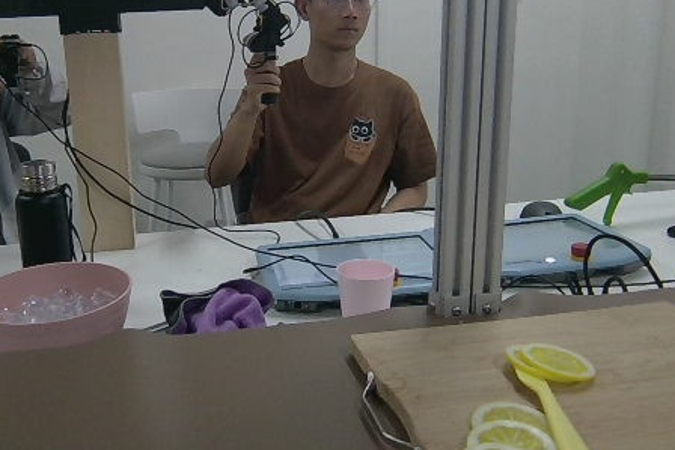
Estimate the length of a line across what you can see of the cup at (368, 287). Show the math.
Actual size: about 6.9 cm
Edge pixels: (339, 287), (394, 287)
Size in the image = 394 - 339 = 55 px
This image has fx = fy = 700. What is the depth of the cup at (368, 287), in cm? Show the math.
Distance from the camera = focal length * actual size / size in the image = 700 * 6.9 / 55 = 87.8 cm
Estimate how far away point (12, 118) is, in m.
1.456
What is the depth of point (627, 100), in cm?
253.4
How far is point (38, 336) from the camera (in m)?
0.766
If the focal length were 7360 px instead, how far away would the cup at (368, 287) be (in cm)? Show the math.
Distance from the camera = focal length * actual size / size in the image = 7360 * 6.9 / 55 = 923.3 cm
